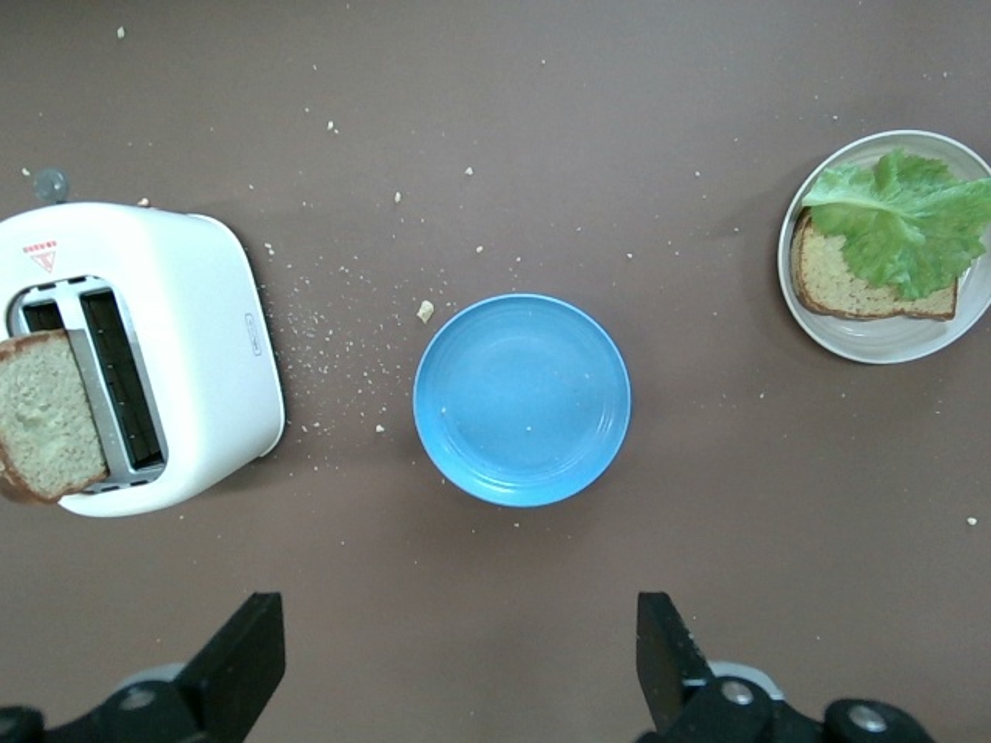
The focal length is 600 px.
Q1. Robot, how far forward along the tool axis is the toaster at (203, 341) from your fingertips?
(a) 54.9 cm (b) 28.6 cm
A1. b

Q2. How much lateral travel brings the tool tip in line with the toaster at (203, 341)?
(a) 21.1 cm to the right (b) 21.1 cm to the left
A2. b

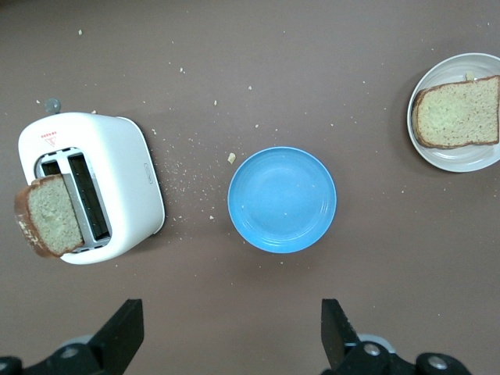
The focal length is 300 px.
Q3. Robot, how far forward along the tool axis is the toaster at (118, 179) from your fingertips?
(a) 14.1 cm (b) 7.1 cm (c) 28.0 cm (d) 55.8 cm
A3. c

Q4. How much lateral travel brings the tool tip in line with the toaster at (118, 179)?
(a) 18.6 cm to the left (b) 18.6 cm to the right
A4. a

